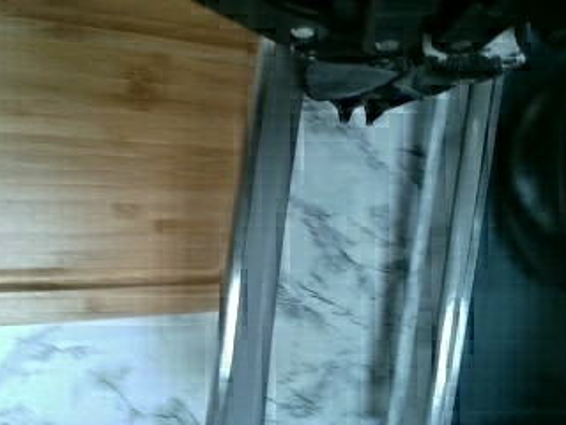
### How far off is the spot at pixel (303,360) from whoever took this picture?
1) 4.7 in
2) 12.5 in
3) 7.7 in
2

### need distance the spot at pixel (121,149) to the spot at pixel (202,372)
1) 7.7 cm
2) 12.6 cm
2

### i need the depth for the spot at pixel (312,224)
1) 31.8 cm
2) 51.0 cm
1

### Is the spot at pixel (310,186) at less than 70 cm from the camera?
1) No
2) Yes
2

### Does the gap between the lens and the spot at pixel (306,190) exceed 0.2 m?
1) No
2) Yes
2

